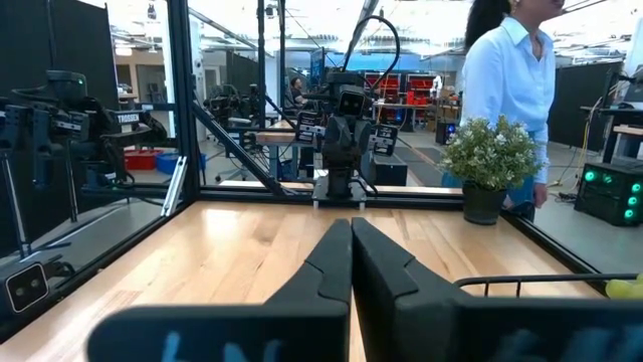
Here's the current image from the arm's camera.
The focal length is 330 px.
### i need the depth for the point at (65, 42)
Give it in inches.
85.5 inches

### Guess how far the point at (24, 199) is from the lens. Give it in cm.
210.7 centimetres

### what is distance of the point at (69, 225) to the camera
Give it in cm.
236.9 centimetres

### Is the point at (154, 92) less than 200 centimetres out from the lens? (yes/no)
no

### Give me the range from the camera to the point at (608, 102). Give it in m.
3.592 metres

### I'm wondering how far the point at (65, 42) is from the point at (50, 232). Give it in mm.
1307 millimetres

